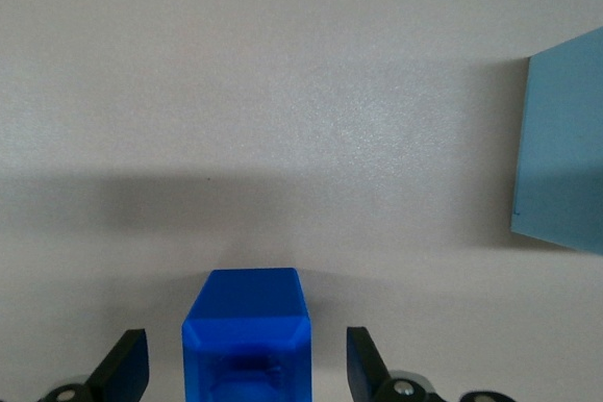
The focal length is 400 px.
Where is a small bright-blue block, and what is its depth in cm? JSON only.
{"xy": [246, 327], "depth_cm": 14.1}
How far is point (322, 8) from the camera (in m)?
0.20
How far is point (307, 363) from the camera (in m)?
0.14
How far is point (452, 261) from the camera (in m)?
0.21
